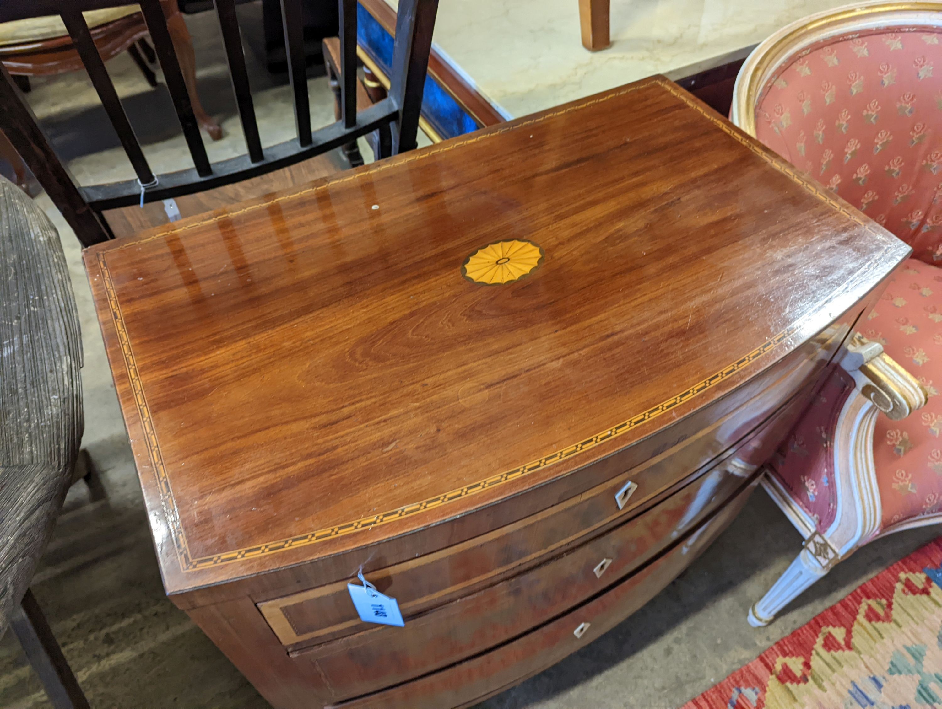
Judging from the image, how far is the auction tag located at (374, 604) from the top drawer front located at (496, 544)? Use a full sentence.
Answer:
The 3D distance between the auction tag located at (374, 604) and the top drawer front located at (496, 544) comes to 14.3 centimetres.
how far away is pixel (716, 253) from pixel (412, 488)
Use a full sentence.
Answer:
Taking depth into account, pixel (412, 488) and pixel (716, 253) are 48.7 centimetres apart.
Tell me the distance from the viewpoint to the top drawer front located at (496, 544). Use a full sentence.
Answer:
The picture puts the top drawer front located at (496, 544) at a depth of 83.0 centimetres.
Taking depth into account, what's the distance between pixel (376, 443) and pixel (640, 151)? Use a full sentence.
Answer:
The real-world distance between pixel (376, 443) and pixel (640, 151) is approximately 59.3 centimetres.
